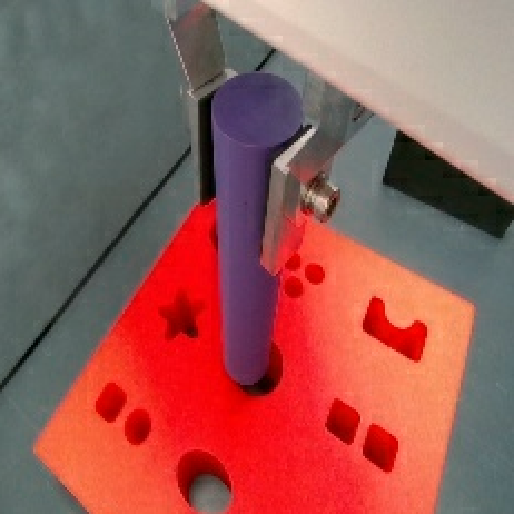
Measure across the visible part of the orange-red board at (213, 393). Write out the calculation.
True size ~ 24.6 cm
Edge pixels: (86, 367), (448, 443)
Size in pixels = sqrt((448 - 86)**2 + (443 - 367)**2) = 370 px
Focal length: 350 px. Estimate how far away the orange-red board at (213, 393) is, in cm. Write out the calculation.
Depth = focal length * true size / size in pixels = 350 * 24.6 / 370 = 23.3 cm
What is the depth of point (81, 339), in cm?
32.4
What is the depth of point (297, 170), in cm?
11.3
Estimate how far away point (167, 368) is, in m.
0.251
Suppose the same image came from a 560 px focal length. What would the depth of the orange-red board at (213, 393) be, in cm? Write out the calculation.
Depth = focal length * true size / size in pixels = 560 * 24.6 / 370 = 37.2 cm
